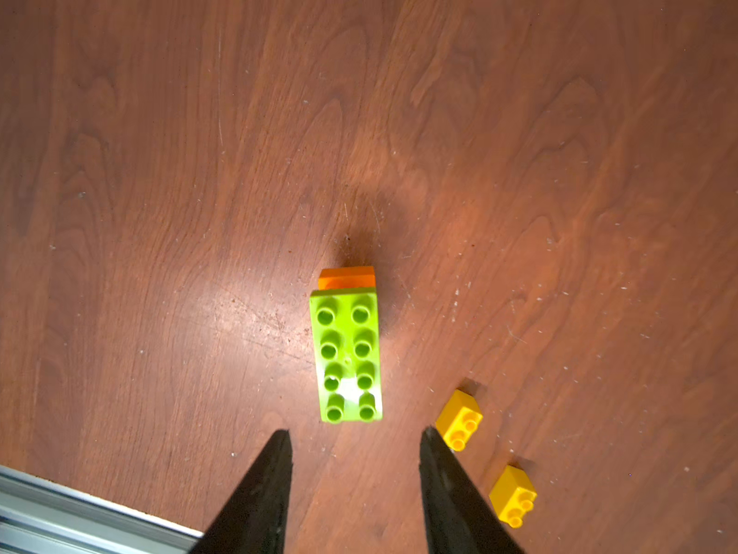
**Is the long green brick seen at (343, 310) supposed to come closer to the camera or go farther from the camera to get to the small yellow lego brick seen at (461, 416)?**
farther

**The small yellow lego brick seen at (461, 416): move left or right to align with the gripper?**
left

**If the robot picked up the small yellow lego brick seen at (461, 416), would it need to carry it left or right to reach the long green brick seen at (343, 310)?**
left

